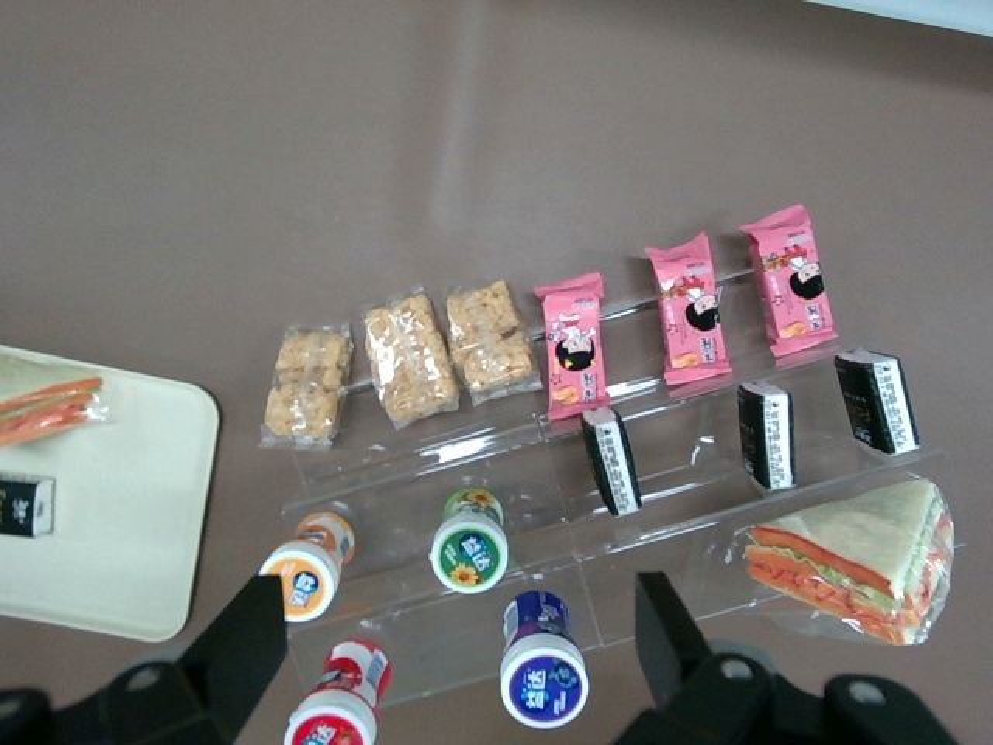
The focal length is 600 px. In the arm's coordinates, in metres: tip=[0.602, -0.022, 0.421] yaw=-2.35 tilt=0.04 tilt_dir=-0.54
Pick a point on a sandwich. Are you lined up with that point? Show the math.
Sandwich: at (866, 557)
Where the gripper would land: (498, 393)
Gap right in the picture ≈ 0.229 m
Gap up in the picture ≈ -0.083 m
Picture right, in the arm's axes = (cos(yaw), sin(yaw)) = (cos(-2.35), sin(-2.35)) = (-0.703, -0.711)
Picture up, in the arm's axes = (-sin(yaw), cos(yaw)) = (0.711, -0.703)
Move = gap right * picture right + gap up * picture up = 0.229 * (-0.703, -0.711) + (-0.083) * (0.711, -0.703) = (-0.220, -0.104) m
Target = tip + move = (0.602, -0.022) + (-0.220, -0.104) = (0.382, -0.126) m
Distance to move = sqrt((-0.220)^2 + (-0.104)^2) = 0.243 m
Lined up (within 0.02 m)? 0.243 >= 0.02, so no
